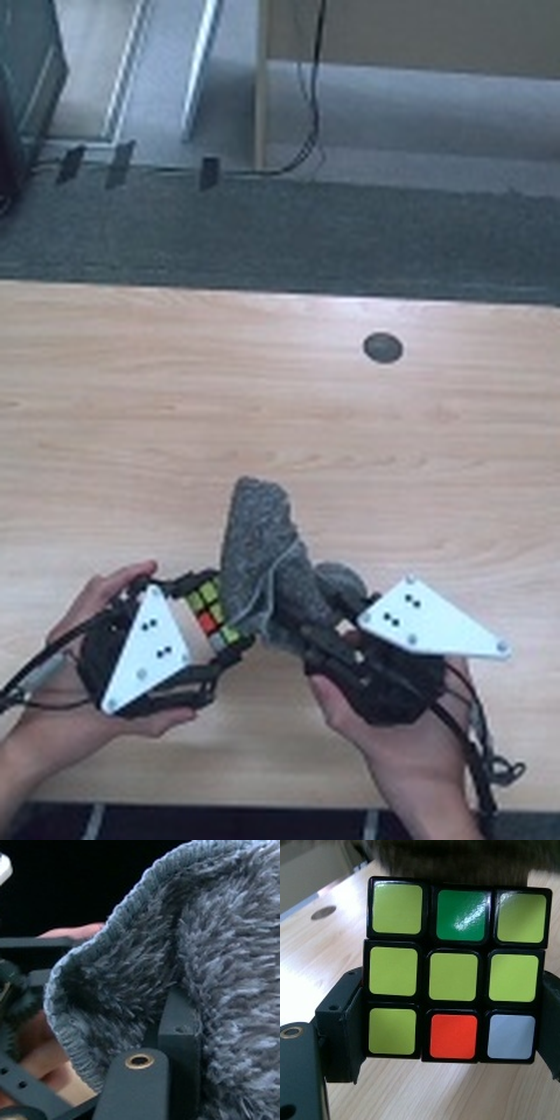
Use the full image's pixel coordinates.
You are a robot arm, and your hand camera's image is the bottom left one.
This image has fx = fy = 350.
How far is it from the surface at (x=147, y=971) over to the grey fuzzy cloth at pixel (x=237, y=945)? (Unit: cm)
2.5 cm
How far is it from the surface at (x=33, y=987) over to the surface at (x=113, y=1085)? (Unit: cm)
12.3 cm
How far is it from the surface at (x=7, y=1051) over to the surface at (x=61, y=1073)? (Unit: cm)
7.5 cm
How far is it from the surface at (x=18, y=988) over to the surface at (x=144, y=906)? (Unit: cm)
10.4 cm
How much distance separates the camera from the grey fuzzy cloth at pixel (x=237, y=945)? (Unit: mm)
78 mm
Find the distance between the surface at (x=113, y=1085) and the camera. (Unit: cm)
6.4 cm
